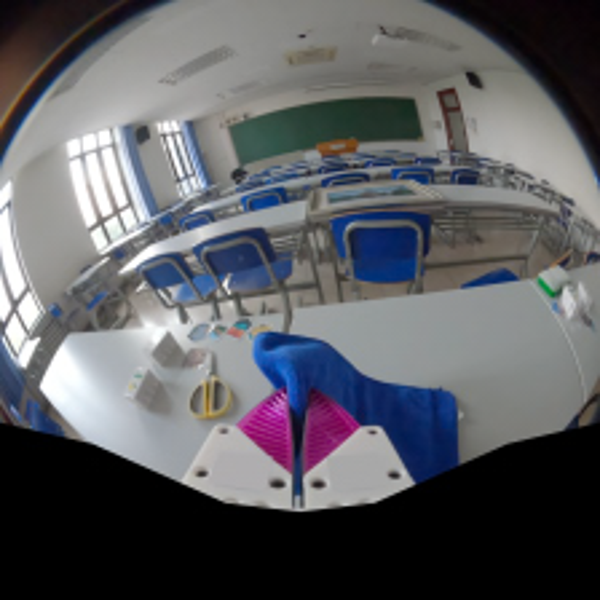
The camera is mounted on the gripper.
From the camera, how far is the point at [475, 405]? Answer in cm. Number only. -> 22.6
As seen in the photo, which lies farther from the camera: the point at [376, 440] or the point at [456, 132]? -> point at [456, 132]
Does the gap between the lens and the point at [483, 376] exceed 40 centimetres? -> No
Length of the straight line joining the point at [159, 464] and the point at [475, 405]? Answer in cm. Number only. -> 48.4
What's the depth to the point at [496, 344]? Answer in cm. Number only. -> 28.5
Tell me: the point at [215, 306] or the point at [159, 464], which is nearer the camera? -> point at [159, 464]
